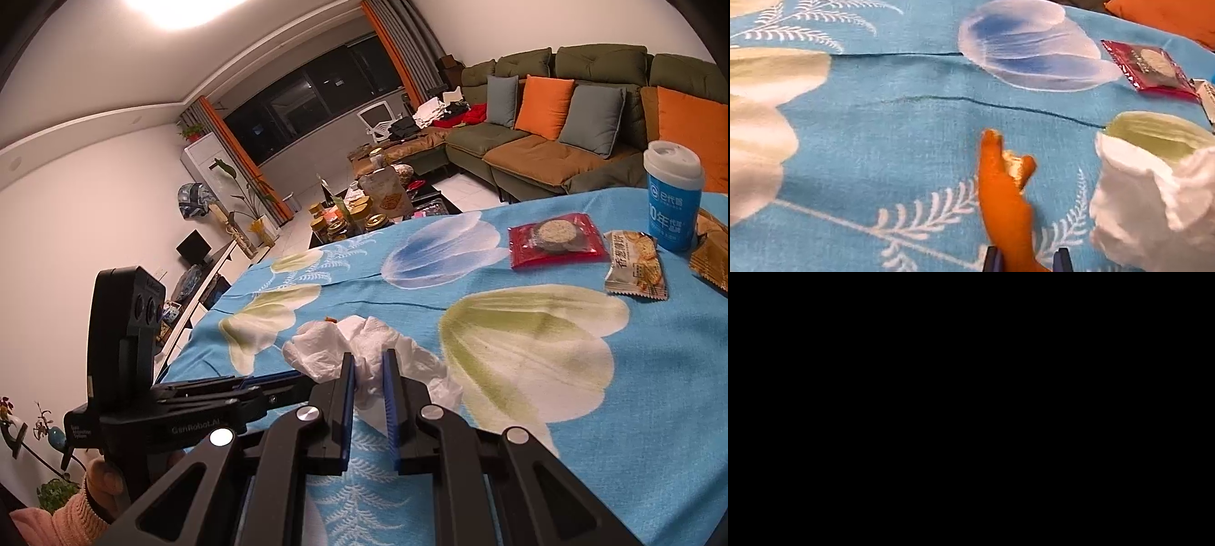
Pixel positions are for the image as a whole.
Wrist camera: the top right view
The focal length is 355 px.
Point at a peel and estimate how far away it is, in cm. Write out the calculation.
Position in the image: (1011, 219)
Endpoints: (983, 223), (1033, 217)
Span in pixels = √((1033 − 983)² + (223 − 217)²) = 50 px
Actual span ≈ 1.9 cm
Distance = focal length × actual span ÷ span in pixels = 355 × 1.9 ÷ 50 = 13.5 cm
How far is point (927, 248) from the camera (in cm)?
13.1
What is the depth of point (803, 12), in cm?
17.3
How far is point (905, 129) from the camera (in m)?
0.157
